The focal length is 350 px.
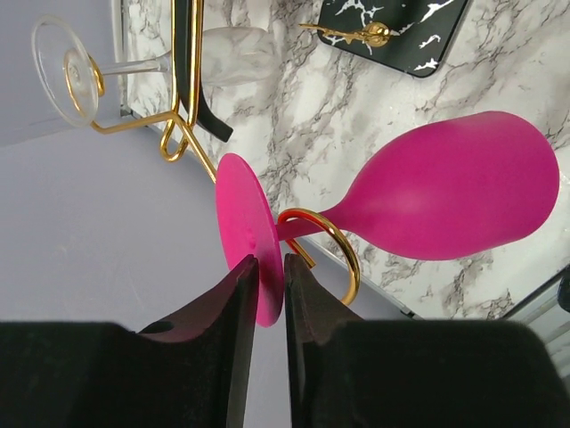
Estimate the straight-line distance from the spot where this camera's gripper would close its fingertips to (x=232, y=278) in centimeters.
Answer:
3.9

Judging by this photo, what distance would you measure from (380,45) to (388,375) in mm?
384

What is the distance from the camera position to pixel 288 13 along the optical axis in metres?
0.41

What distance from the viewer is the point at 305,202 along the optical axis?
1.724ft

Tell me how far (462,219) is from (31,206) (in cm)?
55.9

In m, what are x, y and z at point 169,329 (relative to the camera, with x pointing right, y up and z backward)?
(-0.024, -0.023, -0.071)

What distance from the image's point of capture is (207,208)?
59.0cm

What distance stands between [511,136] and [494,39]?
21.2 centimetres

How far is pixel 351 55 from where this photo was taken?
0.40m

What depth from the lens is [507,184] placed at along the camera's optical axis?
15.9cm

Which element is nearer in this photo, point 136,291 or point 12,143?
point 136,291

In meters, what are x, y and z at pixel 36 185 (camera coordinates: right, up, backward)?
(-0.381, 0.050, -0.524)

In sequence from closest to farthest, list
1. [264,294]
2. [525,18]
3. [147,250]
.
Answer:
[264,294] → [525,18] → [147,250]

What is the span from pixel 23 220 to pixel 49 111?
9.09 inches

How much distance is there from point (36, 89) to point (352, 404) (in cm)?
71.2

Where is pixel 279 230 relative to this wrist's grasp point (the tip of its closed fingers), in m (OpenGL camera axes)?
(0.003, 0.013, -0.010)

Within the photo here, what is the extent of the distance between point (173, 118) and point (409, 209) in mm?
131

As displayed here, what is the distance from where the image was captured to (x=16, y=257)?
43.3cm

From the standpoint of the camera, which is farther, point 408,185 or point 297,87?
point 297,87

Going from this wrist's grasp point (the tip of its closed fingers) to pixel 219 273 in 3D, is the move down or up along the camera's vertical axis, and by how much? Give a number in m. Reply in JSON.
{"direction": "down", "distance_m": 0.060}

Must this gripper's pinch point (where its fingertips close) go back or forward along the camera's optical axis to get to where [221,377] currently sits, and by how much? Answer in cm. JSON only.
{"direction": "back", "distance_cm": 8.6}

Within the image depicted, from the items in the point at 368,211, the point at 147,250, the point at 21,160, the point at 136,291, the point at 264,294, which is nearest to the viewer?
the point at 264,294

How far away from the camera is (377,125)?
16.32 inches

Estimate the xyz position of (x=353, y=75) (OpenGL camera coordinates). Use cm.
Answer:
(7.5, 16.6, -40.4)

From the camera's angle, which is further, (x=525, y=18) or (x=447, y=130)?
(x=525, y=18)

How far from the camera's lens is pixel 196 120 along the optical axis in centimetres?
19.7

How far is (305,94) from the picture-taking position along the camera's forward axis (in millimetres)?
449
